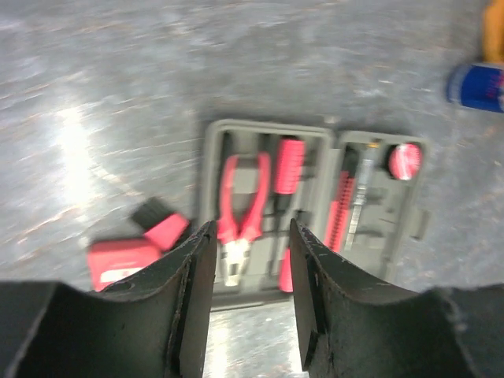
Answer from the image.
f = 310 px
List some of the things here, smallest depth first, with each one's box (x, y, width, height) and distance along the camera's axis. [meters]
1. red box: [87, 239, 74, 52]; 0.270 m
2. red screwdriver: [269, 136, 36, 140]; 0.291 m
3. red pliers: [217, 150, 54, 136]; 0.303 m
4. blue cylindrical container: [447, 64, 57, 49]; 0.319 m
5. silver metal tool: [344, 140, 36, 111]; 0.336 m
6. red utility knife: [324, 147, 34, 106]; 0.337 m
7. gray plastic tool case: [198, 120, 230, 190]; 0.376 m

